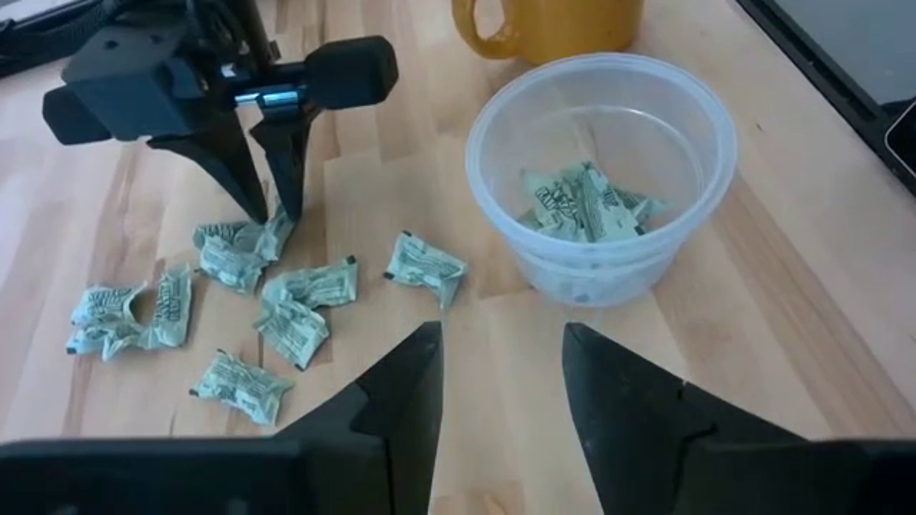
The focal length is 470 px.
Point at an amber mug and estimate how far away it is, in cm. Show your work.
Position in the image: (551, 29)
Endpoints: (460, 32), (637, 32)
Size in pixels = 637 - 460 = 177 px
Real size ≈ 12.4 cm
Depth = focal length · real size / size in pixels = 470 · 12.4 / 177 = 32.9 cm
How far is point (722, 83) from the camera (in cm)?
29.4
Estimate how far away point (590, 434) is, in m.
0.089
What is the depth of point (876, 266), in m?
0.221
